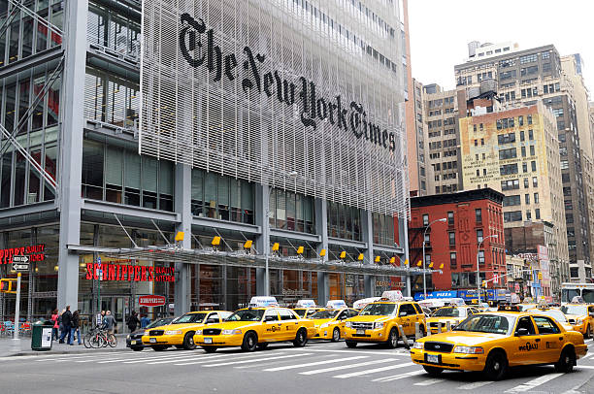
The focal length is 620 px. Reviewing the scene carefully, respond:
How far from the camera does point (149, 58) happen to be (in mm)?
36719

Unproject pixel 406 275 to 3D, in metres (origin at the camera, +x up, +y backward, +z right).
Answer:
(-8.10, -64.06, 11.33)

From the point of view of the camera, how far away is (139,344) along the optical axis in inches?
1054

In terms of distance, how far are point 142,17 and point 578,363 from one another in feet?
97.3

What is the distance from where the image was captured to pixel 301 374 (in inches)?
613

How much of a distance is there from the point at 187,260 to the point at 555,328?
25.1 metres

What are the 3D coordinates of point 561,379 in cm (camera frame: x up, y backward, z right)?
(-427, -1441, 617)

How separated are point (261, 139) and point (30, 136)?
51.7 ft

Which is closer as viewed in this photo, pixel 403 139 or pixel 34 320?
pixel 34 320

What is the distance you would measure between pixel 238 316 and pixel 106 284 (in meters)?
15.3

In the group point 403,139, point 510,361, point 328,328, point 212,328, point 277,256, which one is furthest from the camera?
point 403,139

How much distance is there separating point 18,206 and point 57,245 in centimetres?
358

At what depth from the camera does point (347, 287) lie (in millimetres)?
57312

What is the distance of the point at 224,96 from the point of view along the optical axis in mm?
42125

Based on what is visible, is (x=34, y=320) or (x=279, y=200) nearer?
(x=34, y=320)

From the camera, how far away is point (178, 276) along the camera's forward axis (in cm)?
3944

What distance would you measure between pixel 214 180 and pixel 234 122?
14.3ft

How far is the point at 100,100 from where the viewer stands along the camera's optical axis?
3675cm

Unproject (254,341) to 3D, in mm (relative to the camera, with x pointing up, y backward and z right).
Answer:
(-5444, -23328, -1595)

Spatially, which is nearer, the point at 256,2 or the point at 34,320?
the point at 34,320

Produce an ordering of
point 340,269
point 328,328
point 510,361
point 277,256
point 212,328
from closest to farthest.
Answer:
point 510,361
point 212,328
point 328,328
point 277,256
point 340,269

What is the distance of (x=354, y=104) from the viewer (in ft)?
188

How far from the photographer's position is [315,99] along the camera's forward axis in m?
52.3
